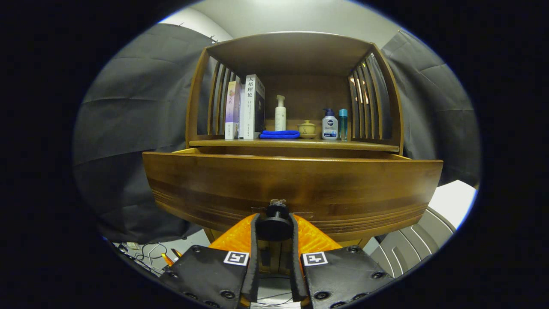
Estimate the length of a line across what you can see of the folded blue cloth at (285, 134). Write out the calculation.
Physical size ~ 13.9 cm
Edge pixels: (259, 134), (300, 134)
Size in the image = 300 - 259 = 41 px
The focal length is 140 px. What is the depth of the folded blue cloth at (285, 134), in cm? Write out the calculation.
Distance = focal length * physical size / size in the image = 140 * 13.9 / 41 = 47.5 cm
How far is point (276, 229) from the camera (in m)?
0.114
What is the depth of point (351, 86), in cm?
49.7
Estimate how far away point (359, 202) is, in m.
0.153
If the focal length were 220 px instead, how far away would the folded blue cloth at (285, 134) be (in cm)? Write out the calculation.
Distance = focal length * physical size / size in the image = 220 * 13.9 / 41 = 74.6 cm
